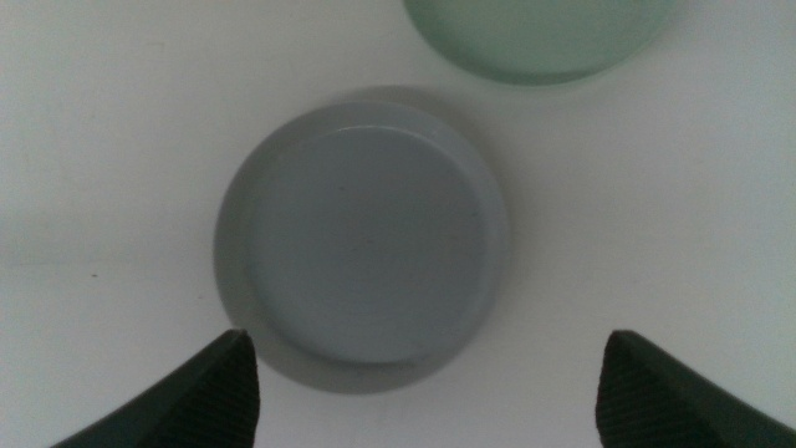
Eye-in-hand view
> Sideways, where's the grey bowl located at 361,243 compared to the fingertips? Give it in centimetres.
I'd say 3 centimetres left.
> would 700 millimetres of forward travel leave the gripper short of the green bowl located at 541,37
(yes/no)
no
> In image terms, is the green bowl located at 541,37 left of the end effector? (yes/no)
no
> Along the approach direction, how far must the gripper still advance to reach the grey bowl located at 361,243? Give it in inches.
Around 9 inches forward.
